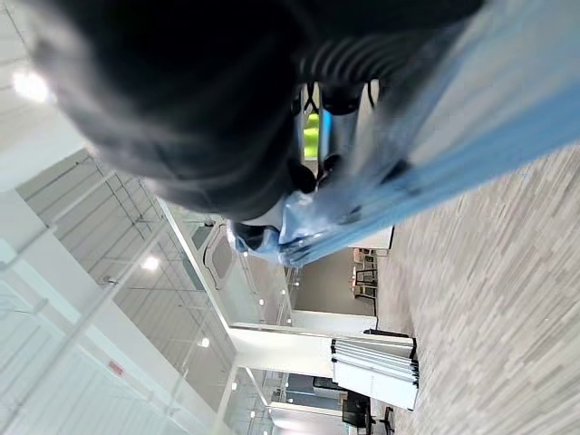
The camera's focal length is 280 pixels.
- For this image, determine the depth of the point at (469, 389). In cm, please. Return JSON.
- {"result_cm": 171.7}
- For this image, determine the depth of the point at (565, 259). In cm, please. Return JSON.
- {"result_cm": 107.5}
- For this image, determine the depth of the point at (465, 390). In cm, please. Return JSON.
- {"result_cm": 178.2}
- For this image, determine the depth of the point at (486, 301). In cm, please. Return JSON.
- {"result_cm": 160.4}
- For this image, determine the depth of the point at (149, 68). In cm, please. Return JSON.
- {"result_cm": 4.0}
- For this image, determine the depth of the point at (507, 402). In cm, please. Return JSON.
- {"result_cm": 135.0}
